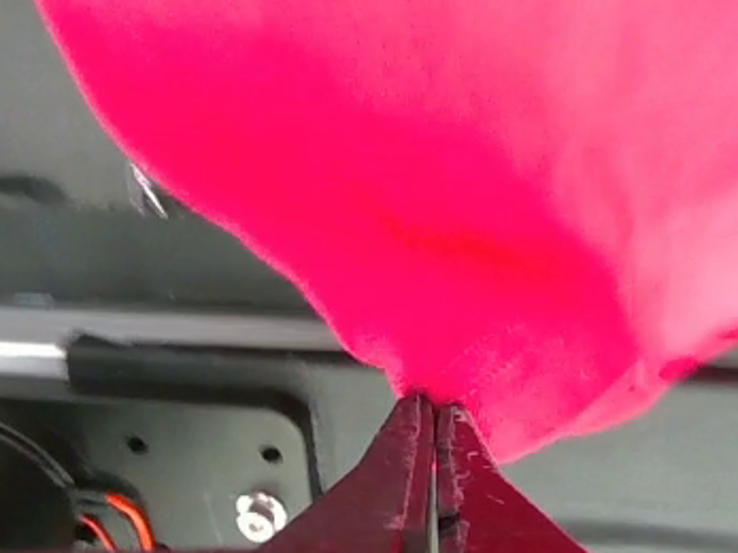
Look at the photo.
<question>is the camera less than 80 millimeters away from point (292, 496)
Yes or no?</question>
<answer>No.</answer>
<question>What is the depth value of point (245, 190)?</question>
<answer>206 millimeters.</answer>
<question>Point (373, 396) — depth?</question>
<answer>231 millimeters.</answer>
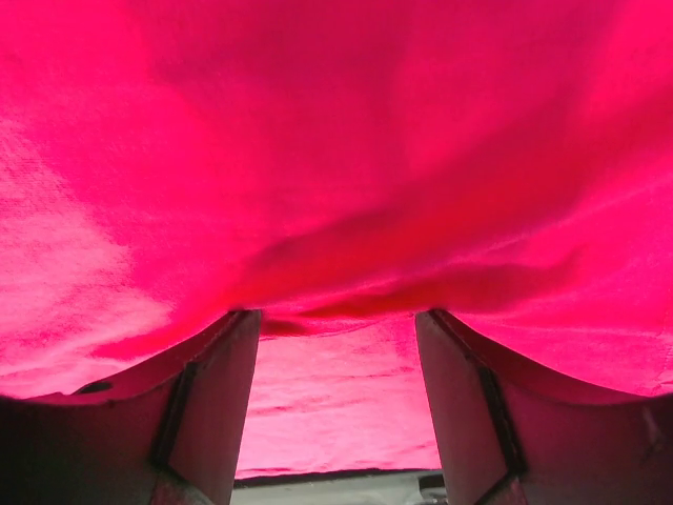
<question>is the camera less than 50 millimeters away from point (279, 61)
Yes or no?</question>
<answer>No.</answer>
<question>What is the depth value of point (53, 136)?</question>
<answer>93 millimeters.</answer>
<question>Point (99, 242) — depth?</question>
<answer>119 millimeters.</answer>
